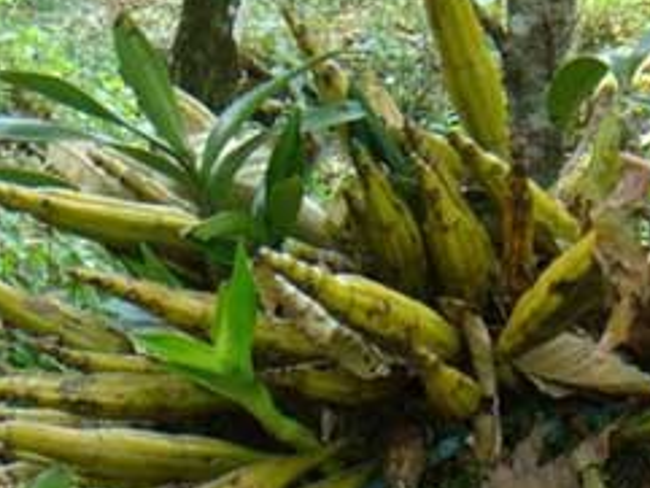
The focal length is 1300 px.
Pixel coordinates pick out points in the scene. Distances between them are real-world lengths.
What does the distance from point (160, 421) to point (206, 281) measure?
5.8 inches

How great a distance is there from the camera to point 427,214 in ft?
3.71

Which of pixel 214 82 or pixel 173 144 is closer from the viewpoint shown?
pixel 173 144

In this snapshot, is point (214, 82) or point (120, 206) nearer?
point (120, 206)

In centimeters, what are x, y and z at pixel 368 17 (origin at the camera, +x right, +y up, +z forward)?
(26, 133, 781)

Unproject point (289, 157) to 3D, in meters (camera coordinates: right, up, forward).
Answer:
(-0.03, 0.07, 1.15)

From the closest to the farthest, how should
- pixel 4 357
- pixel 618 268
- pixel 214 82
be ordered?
1. pixel 618 268
2. pixel 4 357
3. pixel 214 82

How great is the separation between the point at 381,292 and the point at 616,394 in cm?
24

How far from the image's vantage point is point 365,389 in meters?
1.16

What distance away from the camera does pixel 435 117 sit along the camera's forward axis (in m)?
5.26

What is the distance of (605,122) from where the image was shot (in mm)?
1221

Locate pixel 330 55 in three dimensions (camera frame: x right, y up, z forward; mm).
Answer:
(6, 166, 1179)

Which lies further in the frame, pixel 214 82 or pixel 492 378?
pixel 214 82

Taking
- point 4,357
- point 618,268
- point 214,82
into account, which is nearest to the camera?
point 618,268

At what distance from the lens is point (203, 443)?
1160 mm

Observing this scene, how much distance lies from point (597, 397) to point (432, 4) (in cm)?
39

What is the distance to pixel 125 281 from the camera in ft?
3.58

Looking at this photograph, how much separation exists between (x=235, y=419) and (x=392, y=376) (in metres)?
0.17

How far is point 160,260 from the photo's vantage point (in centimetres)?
126

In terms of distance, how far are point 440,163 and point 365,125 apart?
0.09 metres

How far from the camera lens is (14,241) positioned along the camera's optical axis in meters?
3.49

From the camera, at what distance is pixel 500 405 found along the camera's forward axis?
117 cm

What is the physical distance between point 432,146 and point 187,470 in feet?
1.19
